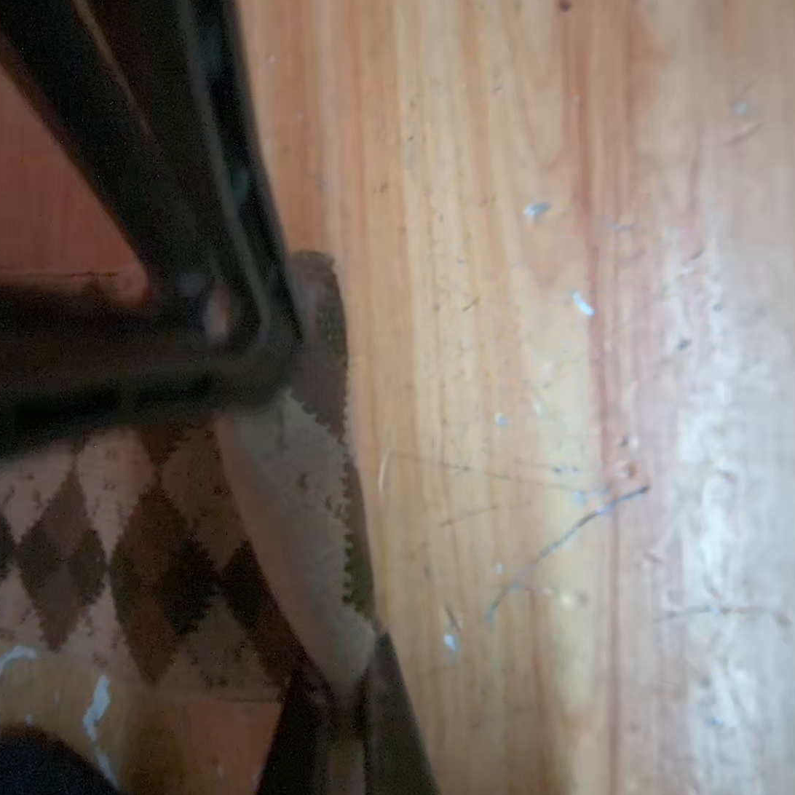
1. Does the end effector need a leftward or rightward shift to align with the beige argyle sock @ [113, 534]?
left
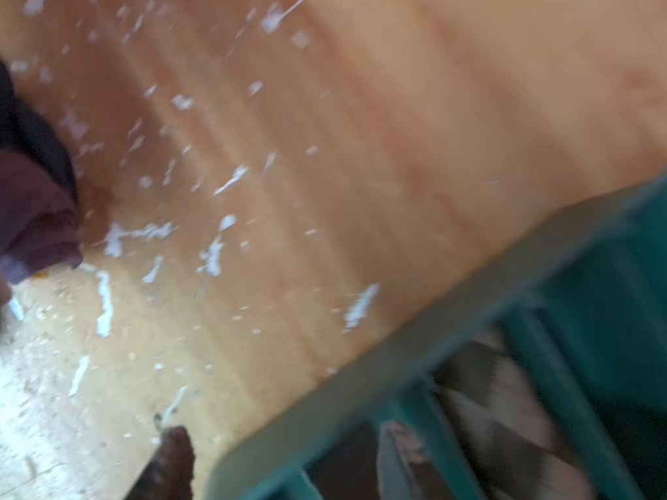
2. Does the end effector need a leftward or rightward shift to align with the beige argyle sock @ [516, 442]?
right
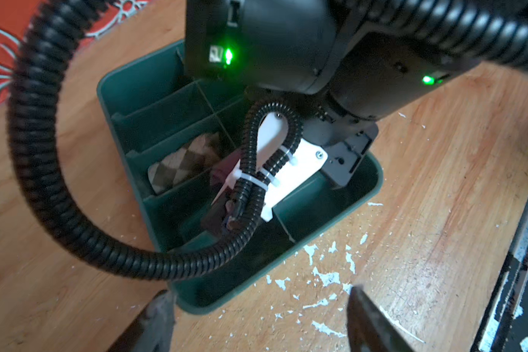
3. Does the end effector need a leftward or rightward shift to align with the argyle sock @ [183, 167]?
left
